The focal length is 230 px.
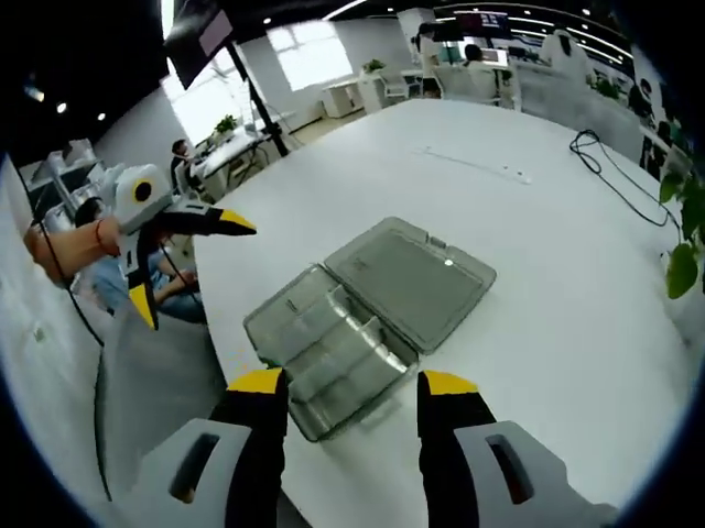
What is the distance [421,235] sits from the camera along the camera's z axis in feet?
0.889

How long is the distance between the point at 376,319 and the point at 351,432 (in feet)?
0.366

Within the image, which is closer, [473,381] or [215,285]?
[473,381]

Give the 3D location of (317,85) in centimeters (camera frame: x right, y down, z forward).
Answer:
(-75.0, -387.5, 373.6)

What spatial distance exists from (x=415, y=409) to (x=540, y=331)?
0.150 metres

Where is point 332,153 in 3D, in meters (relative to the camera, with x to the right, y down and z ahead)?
(-0.062, -0.339, 0.621)

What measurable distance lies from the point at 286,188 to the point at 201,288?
31.5 centimetres

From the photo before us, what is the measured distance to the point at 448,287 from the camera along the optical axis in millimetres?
223

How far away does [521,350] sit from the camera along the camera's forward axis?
17.5 centimetres

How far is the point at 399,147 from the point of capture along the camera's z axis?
52.6 cm

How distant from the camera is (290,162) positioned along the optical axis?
680 mm

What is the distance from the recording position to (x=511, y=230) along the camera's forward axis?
269mm

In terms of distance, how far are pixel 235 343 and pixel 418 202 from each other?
34.9 centimetres

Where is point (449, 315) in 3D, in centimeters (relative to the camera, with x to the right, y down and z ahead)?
(9.0, 4.3, 20.2)

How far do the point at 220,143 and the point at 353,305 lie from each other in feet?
9.899

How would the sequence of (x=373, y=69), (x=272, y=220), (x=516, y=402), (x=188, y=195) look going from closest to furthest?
(x=516, y=402)
(x=272, y=220)
(x=188, y=195)
(x=373, y=69)

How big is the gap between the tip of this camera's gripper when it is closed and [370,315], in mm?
100

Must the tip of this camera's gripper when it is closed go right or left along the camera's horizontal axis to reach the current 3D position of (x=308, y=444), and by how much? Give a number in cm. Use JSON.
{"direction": "left", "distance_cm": 4.7}

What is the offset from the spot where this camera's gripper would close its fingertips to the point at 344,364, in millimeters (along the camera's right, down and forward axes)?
(-13, 31, 87)

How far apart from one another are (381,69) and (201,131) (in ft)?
11.081

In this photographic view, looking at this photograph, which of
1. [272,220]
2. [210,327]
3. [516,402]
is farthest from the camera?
[272,220]

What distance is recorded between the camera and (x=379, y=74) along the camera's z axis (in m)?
2.626

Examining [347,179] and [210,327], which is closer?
[210,327]

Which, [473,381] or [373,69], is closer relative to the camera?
[473,381]

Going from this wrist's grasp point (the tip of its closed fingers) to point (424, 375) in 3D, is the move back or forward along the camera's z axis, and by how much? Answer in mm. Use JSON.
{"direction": "back", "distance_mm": 32}

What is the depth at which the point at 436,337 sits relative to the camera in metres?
0.187

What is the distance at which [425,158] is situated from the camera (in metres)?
0.453
